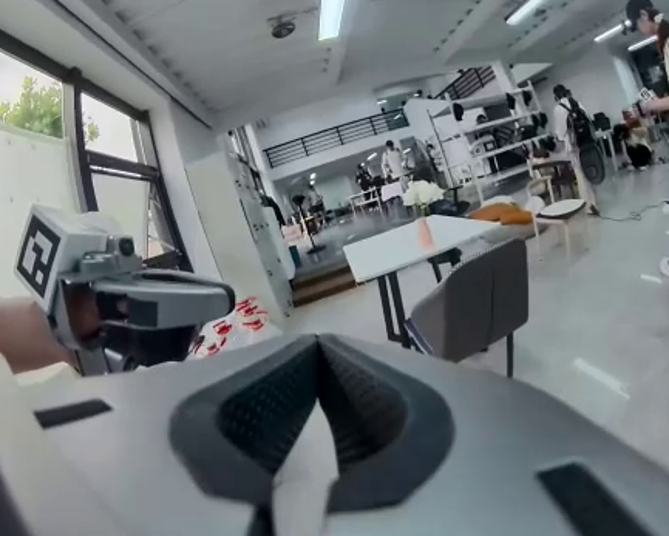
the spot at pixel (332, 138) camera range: 12.9ft
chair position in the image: (481, 305)
